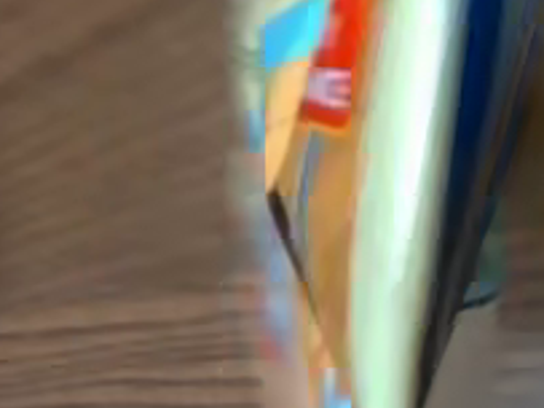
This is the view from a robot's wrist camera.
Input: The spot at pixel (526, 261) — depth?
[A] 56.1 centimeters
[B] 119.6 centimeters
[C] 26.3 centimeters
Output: C
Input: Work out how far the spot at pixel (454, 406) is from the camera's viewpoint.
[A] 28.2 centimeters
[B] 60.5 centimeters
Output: A
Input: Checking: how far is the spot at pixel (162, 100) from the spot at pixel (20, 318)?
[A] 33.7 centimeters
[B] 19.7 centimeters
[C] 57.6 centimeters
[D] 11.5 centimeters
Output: D
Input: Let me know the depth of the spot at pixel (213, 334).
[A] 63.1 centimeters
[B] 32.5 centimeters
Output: B
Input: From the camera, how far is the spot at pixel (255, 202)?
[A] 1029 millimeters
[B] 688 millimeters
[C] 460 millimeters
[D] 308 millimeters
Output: D
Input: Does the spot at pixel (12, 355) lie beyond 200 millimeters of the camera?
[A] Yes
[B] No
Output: A
